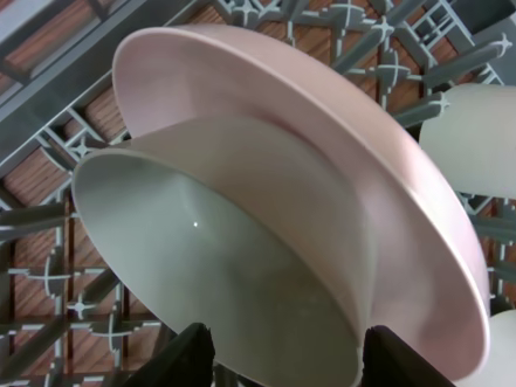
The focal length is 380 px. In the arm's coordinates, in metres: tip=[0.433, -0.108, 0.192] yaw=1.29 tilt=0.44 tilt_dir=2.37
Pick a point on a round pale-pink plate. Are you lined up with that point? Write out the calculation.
Round pale-pink plate: at (194, 70)
Where the gripper would land: (248, 275)
Gap right in the picture ≈ -0.023 m
Gap up in the picture ≈ 0.081 m
Picture right, in the arm's axes = (cos(yaw), sin(yaw)) = (cos(1.29), sin(1.29)) = (0.277, 0.961)
Picture up, in the arm's axes = (-sin(yaw), cos(yaw)) = (-0.961, 0.277)
Move = gap right × picture right + gap up × picture up = -0.023 × (0.277, 0.961) + 0.081 × (-0.961, 0.277) = (-0.084, 0.000) m
New position = tip + move = (0.433, -0.108) + (-0.084, 0.000) = (0.349, -0.108) m
Distance to move = √((-0.084)² + 0.000²) = 0.084 m
Lined up (within 0.02 m)? 0.084 ≥ 0.02, so no
